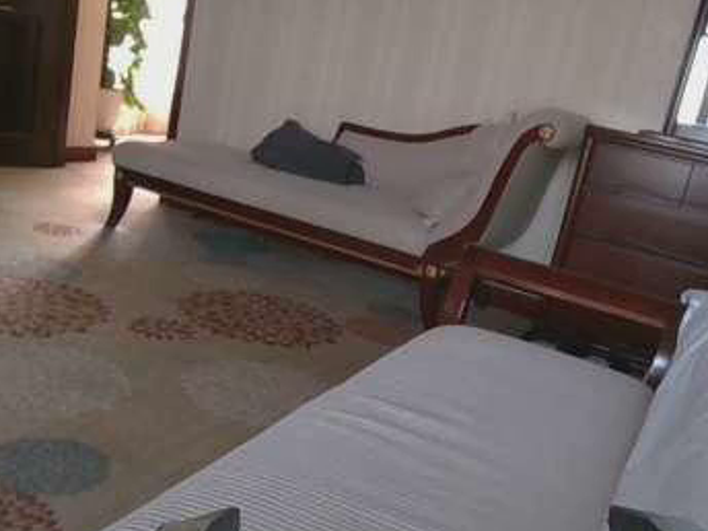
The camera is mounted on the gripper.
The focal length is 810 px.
[request] which is nearer, the surface at x=669, y=157 or the surface at x=387, y=400
[reply] Looks like the surface at x=387, y=400.
[request] distance between the surface at x=235, y=138 and the surface at x=81, y=120? [m]
[reply] It's about 1.13 m.
[request] Find the depth of the surface at x=81, y=120. [m]
[reply] Close to 4.55 m.
